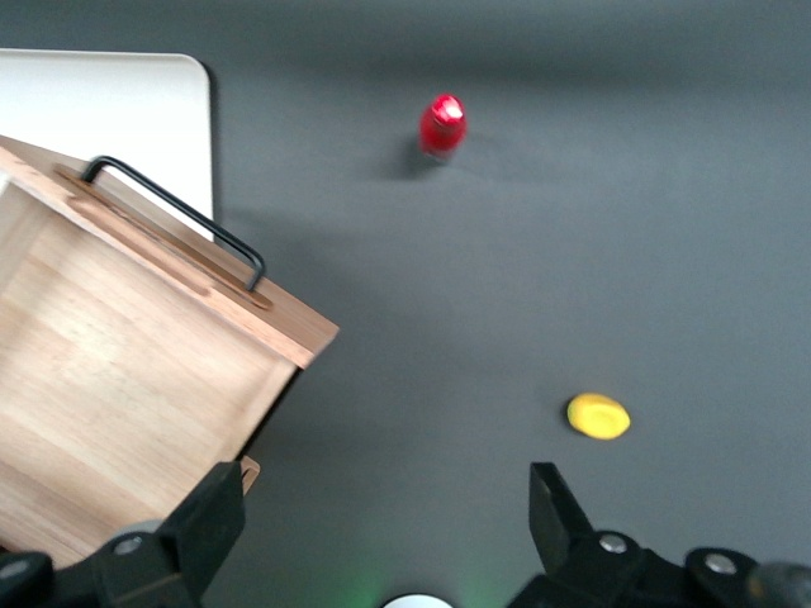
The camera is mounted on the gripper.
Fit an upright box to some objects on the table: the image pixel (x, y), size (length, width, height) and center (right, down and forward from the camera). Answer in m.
- red bottle: [442, 124]; [0.045, 0.041, 0.187]; [0.038, -0.189, 0.553] m

